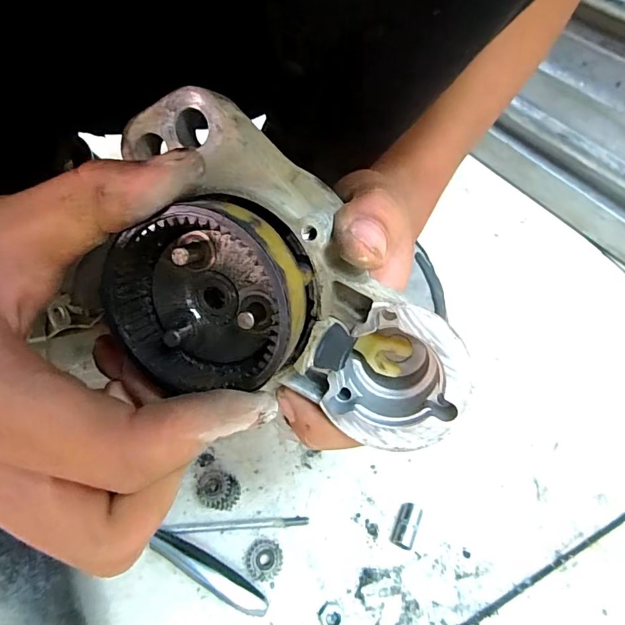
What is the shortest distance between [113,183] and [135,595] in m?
0.241

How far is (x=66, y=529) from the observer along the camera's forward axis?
0.352 ft

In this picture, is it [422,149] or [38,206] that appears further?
[422,149]

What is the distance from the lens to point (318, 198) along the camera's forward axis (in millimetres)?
150

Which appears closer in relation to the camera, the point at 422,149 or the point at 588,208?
the point at 422,149

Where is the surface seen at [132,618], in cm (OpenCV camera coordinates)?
(-9.9, 16.9, 24.2)

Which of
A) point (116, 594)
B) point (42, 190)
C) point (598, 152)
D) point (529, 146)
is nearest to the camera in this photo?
point (42, 190)

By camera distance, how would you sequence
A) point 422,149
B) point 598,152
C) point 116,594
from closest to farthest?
1. point 422,149
2. point 116,594
3. point 598,152

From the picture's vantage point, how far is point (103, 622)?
0.790ft

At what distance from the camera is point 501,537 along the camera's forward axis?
279 mm

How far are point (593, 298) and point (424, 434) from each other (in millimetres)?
394

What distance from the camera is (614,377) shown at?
39.5 cm

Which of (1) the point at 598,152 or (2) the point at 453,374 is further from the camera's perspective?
(1) the point at 598,152

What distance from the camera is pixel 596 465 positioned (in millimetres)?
314

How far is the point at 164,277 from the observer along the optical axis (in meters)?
0.139

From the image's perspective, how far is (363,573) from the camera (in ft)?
0.860

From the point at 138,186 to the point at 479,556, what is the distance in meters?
0.284

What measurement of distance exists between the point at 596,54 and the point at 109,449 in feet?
1.621

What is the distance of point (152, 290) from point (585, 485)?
319mm

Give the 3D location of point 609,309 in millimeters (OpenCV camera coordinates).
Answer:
(292, -3, 431)

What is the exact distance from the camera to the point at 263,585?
25.5 cm

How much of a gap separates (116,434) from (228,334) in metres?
0.046

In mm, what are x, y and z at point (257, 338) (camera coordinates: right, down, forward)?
(-17, 8, 136)
